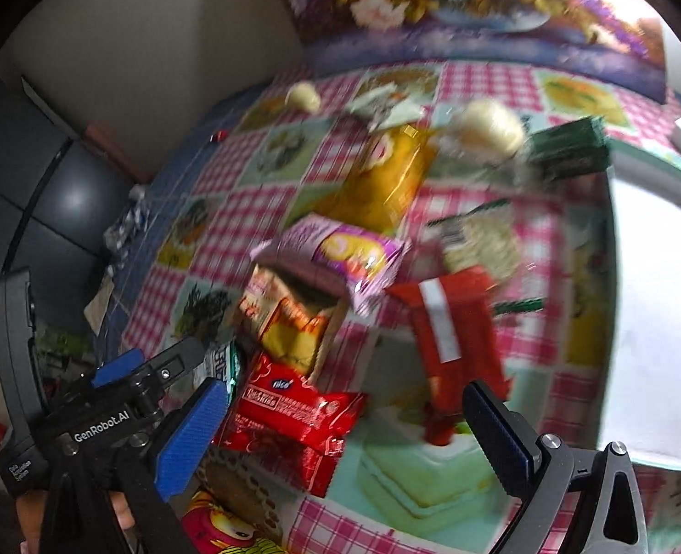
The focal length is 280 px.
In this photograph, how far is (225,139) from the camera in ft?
1.497

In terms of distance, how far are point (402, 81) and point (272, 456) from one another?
43.5cm

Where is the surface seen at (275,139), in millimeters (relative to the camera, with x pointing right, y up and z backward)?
(-92, 195, -360)

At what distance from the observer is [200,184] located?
41.1cm

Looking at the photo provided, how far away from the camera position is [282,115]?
0.393 m

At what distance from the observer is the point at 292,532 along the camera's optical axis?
13.1 centimetres

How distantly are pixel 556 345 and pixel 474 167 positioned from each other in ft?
0.505

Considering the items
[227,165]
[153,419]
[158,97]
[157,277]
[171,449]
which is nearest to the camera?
[171,449]

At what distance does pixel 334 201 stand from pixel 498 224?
121 millimetres

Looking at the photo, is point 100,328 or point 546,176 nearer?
point 546,176

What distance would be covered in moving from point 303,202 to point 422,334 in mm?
188

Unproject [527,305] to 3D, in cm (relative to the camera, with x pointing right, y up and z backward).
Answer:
(11.0, -1.5, -14.0)

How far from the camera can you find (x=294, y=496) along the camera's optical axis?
0.476 feet

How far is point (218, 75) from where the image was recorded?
57.0 cm

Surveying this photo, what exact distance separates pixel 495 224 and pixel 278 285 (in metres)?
0.149

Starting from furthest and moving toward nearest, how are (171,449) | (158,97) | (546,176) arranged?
(158,97)
(546,176)
(171,449)

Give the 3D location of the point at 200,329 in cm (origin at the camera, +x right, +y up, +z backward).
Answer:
(-14.3, -5.2, -26.0)

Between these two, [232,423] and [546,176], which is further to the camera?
[546,176]

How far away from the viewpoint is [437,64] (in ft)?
0.986

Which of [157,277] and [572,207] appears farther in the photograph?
[157,277]

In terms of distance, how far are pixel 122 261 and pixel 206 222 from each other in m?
0.275

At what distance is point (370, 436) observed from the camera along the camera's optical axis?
0.152m

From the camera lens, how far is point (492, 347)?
0.390 ft
